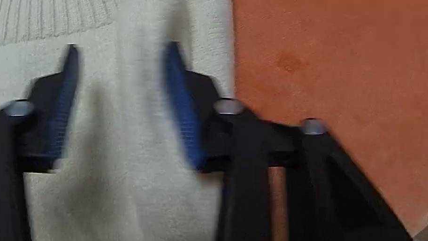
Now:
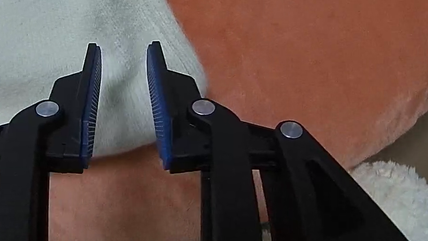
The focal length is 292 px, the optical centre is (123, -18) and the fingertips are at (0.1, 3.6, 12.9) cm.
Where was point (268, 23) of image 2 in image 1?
[351, 113]
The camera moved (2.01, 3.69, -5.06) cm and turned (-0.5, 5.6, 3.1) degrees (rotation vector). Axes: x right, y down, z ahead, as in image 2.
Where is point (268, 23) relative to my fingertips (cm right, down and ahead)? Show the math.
Match in image 1: (351, 113)
Lens distortion: too large to triangulate
Depth ≈ 17.4 cm
Right of the camera ≈ 9.6 cm
Down from the camera ≈ 2.7 cm
From the fingertips = (right, down, depth) - fingertips = (9.6, 2.7, 17.4) - (0.1, 3.6, 12.9) = (9.5, -0.9, 4.5) cm
Would closing now pinch that exact spot? no
